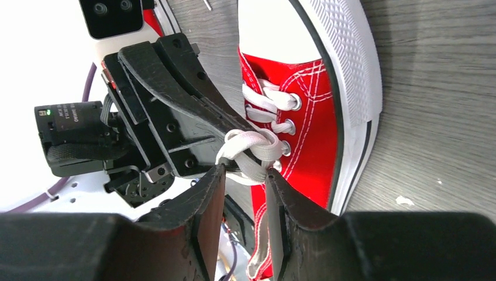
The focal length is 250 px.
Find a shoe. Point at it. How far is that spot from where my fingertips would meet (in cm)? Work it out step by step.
Where the fingertips would meet: at (244, 170), depth ~ 14.9 cm
Shoe: at (312, 85), depth ~ 12.3 cm
Ahead = object depth - fingertip depth = 12.3 - 14.9 = -2.6 cm
Right of the fingertips ~ 3.4 cm
Down from the fingertips ~ -4.4 cm
Distance = sqrt(ahead**2 + right**2 + down**2) = sqrt((-2.6)**2 + 3.4**2 + (-4.4)**2) = 6.1 cm
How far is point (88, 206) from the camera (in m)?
0.274
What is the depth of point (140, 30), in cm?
19.8
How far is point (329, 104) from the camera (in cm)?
12.5
